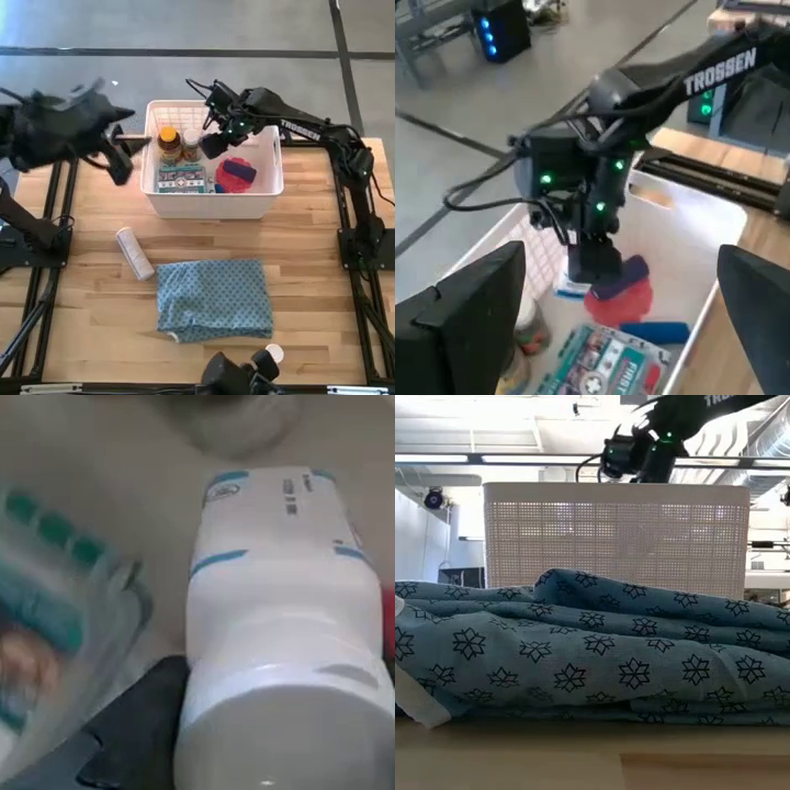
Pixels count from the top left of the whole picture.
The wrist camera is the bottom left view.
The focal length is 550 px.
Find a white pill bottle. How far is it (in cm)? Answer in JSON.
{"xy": [283, 685], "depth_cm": 7.8}
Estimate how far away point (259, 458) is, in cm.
25.0
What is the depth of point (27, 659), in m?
0.176
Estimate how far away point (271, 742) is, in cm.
8.1
